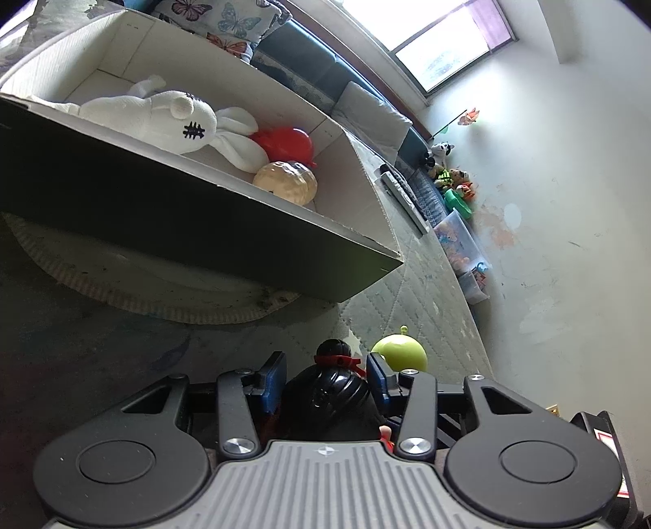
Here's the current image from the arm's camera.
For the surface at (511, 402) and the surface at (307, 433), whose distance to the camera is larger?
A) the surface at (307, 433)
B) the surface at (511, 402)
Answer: A) the surface at (307, 433)
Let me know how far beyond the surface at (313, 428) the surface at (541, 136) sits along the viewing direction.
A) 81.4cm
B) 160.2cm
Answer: B) 160.2cm
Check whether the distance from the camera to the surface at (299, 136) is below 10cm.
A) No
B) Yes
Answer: A) No
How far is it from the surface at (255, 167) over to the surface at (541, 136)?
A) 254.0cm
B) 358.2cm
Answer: A) 254.0cm
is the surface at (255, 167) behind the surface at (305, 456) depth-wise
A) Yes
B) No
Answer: A) Yes
